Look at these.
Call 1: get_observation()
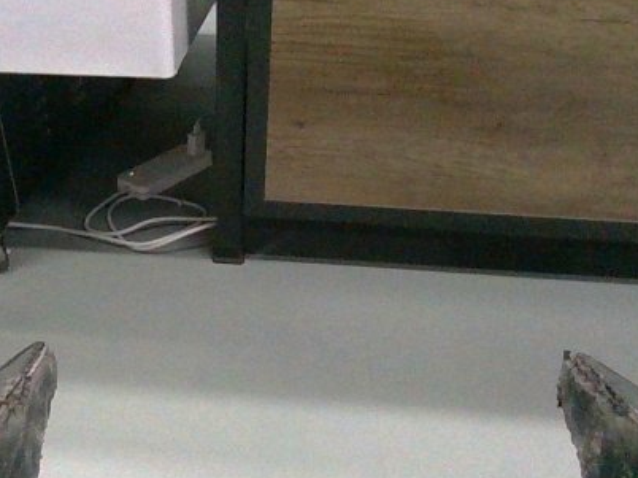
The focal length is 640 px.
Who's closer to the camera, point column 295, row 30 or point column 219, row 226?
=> point column 295, row 30
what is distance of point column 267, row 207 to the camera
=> 990 mm
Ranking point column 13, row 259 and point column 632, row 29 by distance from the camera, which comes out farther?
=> point column 13, row 259
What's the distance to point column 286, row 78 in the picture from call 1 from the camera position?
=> 885 mm
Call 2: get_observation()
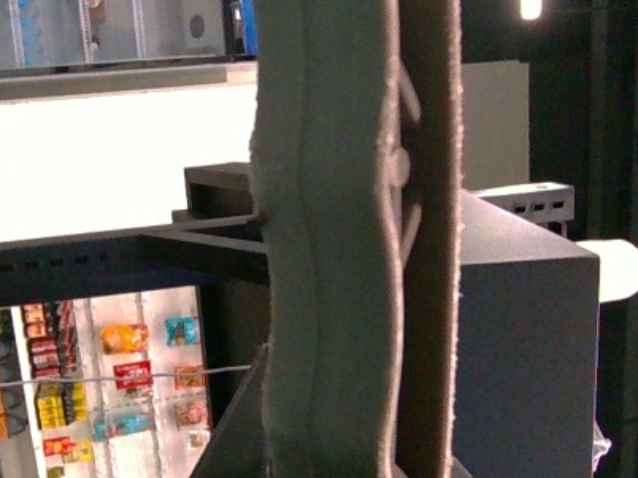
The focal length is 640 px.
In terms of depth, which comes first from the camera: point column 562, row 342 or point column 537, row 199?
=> point column 562, row 342
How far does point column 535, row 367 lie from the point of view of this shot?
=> 309 mm
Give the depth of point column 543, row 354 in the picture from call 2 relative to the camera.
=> 308 mm
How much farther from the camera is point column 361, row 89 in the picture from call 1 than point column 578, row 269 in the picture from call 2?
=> 592 mm
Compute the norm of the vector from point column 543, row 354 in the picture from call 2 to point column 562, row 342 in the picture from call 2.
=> 11 mm
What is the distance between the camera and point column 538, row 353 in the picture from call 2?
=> 308 mm
